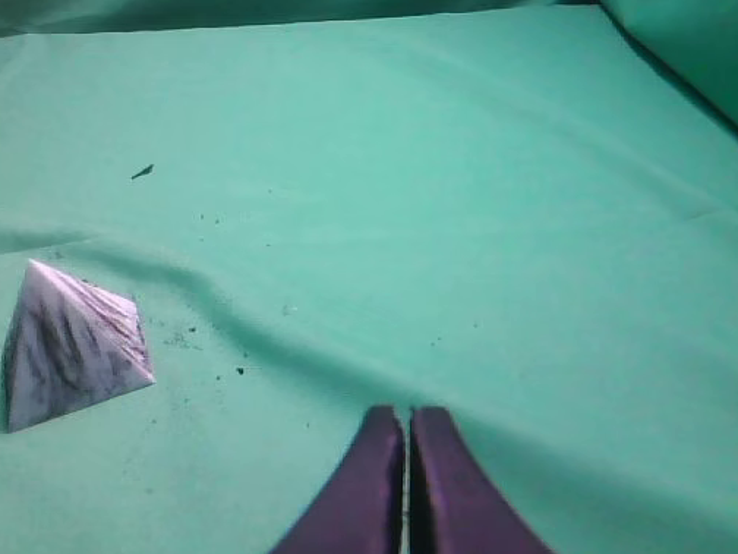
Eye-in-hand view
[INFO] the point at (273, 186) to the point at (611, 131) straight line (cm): 22.0
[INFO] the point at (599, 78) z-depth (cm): 51.7
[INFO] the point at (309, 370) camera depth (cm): 31.8
